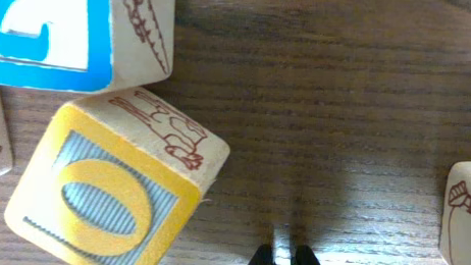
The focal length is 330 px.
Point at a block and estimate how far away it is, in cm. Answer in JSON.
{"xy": [128, 160], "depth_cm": 6.0}
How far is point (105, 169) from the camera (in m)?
0.06
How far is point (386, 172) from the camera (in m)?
0.09
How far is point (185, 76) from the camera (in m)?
0.09
